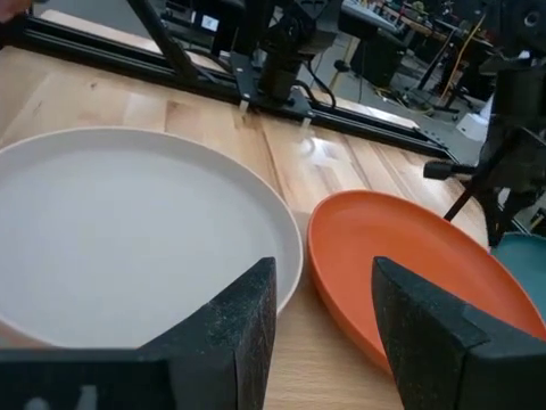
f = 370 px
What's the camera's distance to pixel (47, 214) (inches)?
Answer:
Pixel (47, 214) sits about 8.9 in away.
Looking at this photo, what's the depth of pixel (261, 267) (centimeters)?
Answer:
Approximately 9.9 cm.
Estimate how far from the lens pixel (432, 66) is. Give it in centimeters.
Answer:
About 445.4 cm from the camera.
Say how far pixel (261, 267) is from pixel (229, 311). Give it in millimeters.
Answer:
Roughly 27 mm.
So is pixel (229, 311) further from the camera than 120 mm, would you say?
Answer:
No.
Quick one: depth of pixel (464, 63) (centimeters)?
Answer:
Depth: 424.4 cm.
